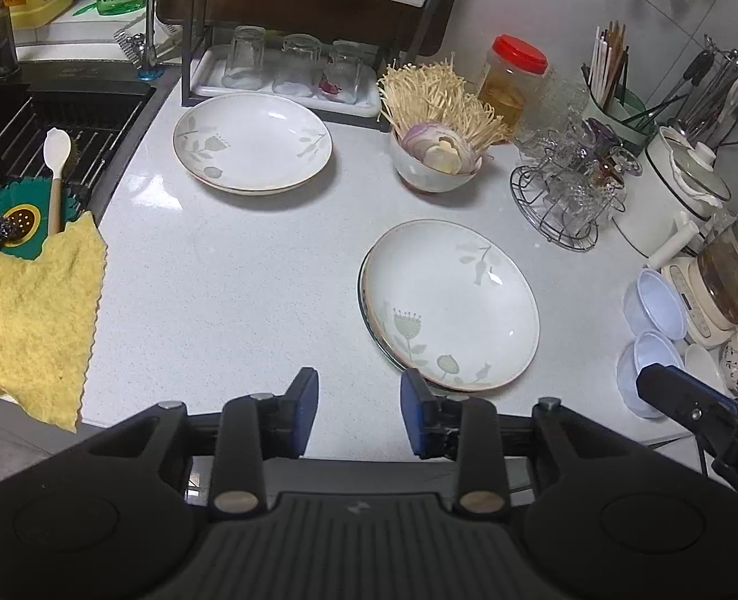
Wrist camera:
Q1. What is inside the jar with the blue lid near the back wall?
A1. The jar's lid is red, and something amber-brown is inside.

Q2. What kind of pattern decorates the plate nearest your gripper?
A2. It has a pattern of pale grey-green flowers and leaves.

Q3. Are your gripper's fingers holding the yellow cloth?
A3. No, the yellow cloth is lying off to the left, away from my gripper's fingers.

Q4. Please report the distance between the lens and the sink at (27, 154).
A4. Maybe 0.461 m.

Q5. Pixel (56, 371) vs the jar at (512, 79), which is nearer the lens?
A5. That's pixel (56, 371).

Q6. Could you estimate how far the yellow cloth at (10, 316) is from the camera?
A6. The depth is 0.277 m.

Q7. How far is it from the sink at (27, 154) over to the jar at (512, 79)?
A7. 0.777 m

